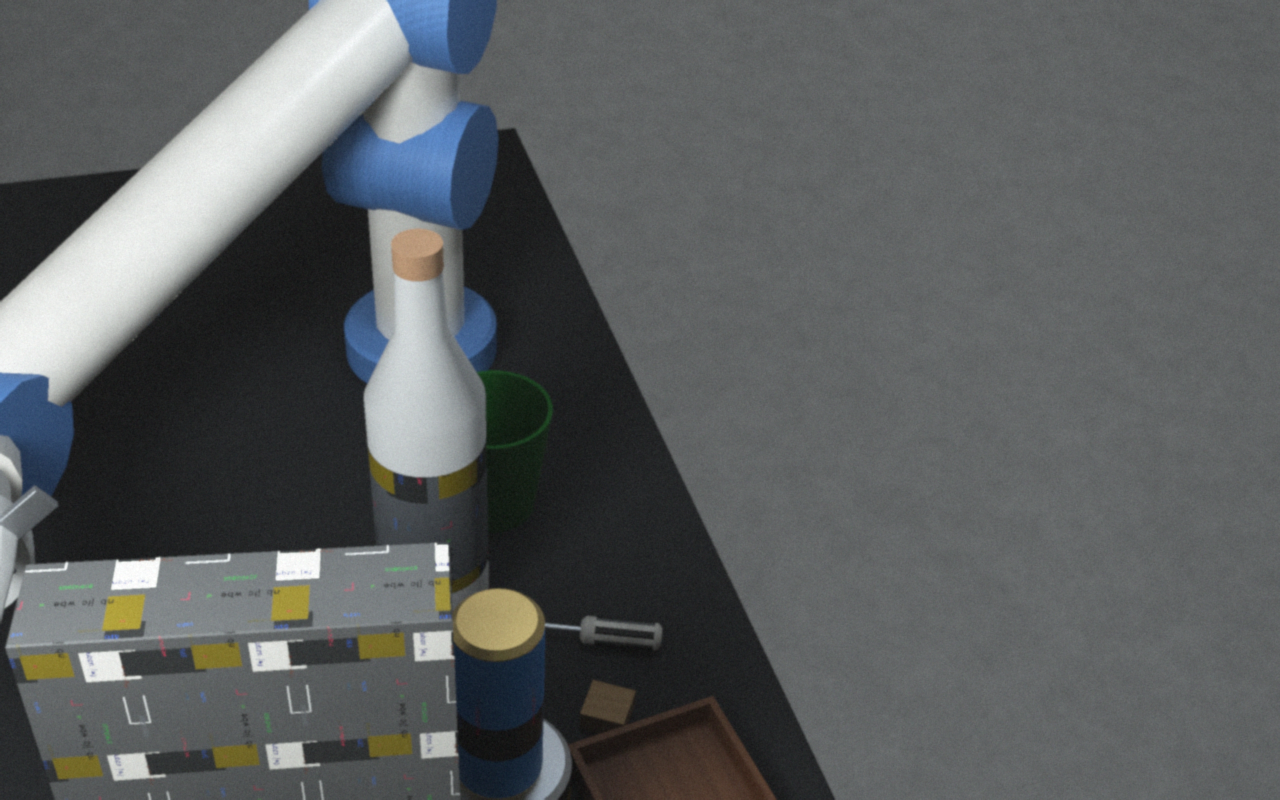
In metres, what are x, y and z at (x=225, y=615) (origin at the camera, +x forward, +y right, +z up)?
(0.682, -0.186, -0.097)

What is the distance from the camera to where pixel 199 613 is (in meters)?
0.683

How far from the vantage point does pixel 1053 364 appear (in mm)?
2620

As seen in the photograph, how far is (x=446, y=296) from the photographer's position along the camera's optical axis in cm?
121.9

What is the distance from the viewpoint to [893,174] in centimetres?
307.6

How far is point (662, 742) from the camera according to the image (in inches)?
38.82

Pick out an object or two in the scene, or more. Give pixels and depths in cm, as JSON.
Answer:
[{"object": "block", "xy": [606, 707], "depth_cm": 99.0}, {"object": "bottle", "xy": [428, 424], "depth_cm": 92.8}]

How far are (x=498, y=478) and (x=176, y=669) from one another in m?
0.417

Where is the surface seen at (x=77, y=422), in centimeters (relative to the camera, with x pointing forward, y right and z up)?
(119.8, -44.4, -1.8)

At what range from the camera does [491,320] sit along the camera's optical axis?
4.168 ft

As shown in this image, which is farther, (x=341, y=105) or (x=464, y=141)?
(x=464, y=141)

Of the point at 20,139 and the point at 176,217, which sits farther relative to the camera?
the point at 20,139

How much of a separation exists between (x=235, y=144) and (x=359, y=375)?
0.978ft

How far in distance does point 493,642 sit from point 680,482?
1.238 ft

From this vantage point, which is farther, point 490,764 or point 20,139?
point 20,139

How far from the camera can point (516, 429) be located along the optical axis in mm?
1143

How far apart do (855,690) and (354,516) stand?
1084 mm

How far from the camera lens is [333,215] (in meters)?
1.441
